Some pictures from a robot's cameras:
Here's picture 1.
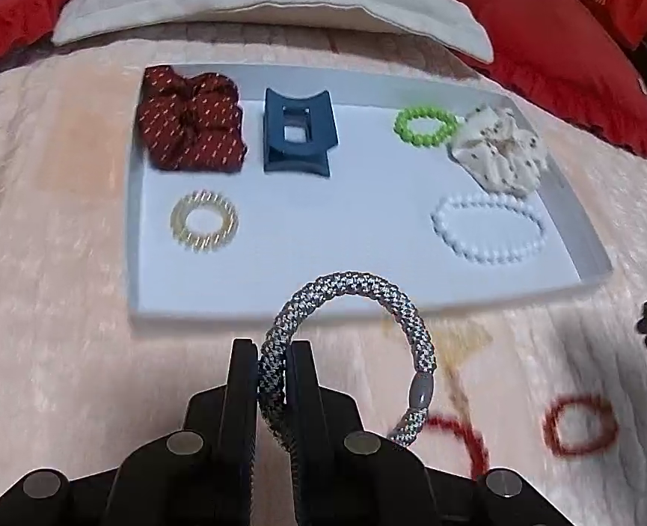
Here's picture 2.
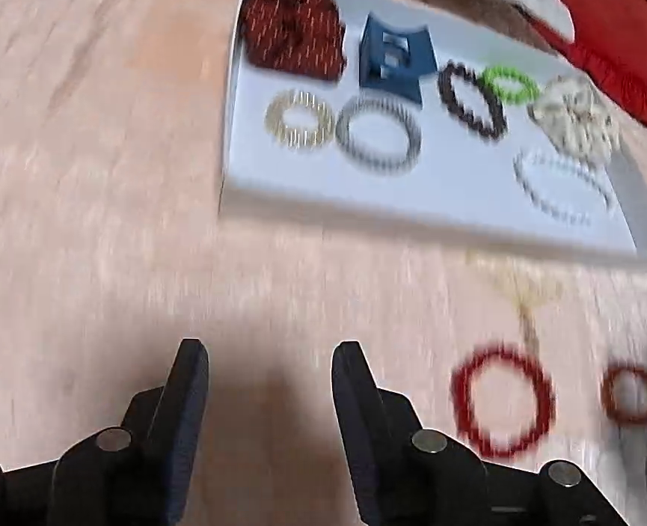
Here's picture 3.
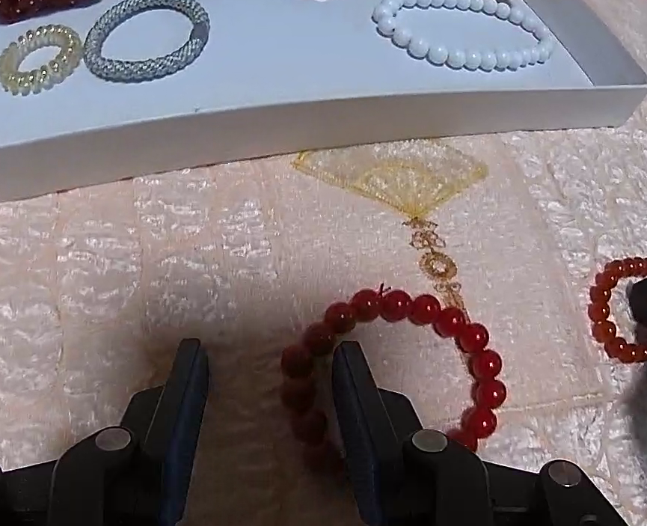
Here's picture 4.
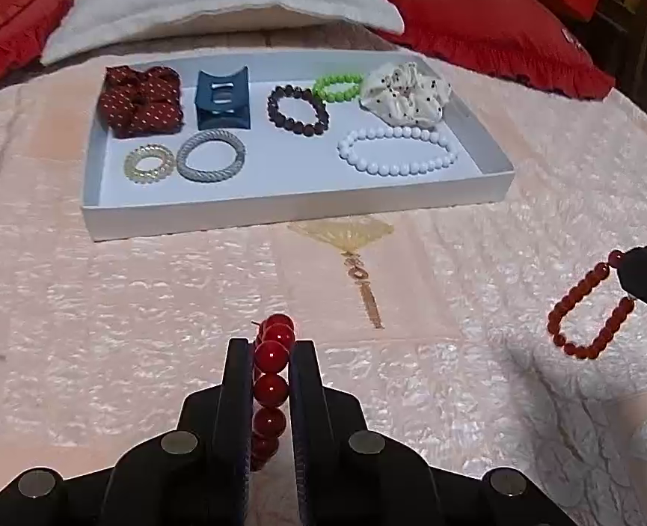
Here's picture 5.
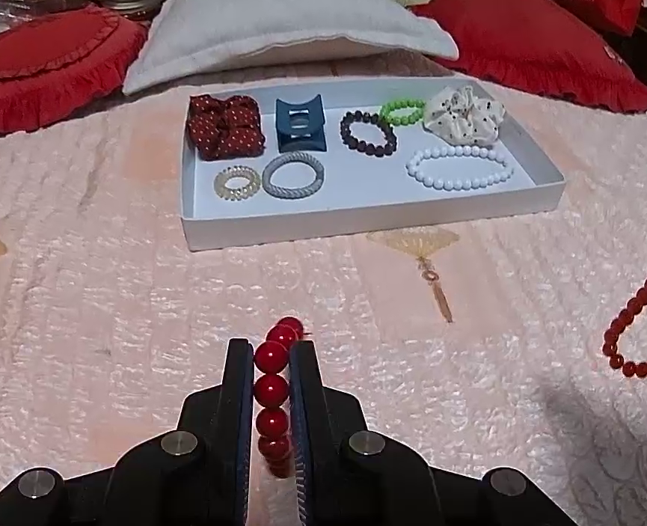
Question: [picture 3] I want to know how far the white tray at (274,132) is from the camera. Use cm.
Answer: The camera is separated from the white tray at (274,132) by 14.6 centimeters.

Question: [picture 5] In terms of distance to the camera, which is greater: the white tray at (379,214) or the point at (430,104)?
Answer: In terms of distance to the camera, between the white tray at (379,214) and the point at (430,104) the larger belongs to the point at (430,104).

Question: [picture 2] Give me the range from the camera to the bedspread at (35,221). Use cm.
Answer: The distance from the camera to the bedspread at (35,221) is 19.1 centimeters.

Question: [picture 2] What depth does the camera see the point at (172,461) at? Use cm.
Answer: Looking through the camera, the point at (172,461) is about 7.5 centimeters away.

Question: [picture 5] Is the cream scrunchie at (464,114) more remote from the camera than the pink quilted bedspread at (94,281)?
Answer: yes

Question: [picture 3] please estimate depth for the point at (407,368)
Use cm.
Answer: From the look of it, the point at (407,368) is 13.4 centimeters from the camera.

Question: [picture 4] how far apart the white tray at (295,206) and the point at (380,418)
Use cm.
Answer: The Euclidean distance from the white tray at (295,206) to the point at (380,418) measures 15.4 centimeters.

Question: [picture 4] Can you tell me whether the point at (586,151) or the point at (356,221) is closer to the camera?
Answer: Of the two, the point at (586,151) and the point at (356,221), the one nearest the camera is the point at (356,221).

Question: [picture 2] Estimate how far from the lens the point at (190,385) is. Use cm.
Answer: The depth at the point at (190,385) is 9.8 centimeters.

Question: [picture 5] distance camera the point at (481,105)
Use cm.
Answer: The depth at the point at (481,105) is 45.8 centimeters.

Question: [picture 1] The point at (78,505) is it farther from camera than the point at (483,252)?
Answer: no

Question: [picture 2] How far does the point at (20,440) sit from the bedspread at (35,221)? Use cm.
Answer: distance from the bedspread at (35,221) to the point at (20,440) is roughly 10.5 centimeters

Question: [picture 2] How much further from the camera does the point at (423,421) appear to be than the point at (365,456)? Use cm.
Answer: Along the optical axis, the point at (423,421) is offset behind the point at (365,456) by 12.0 centimeters.

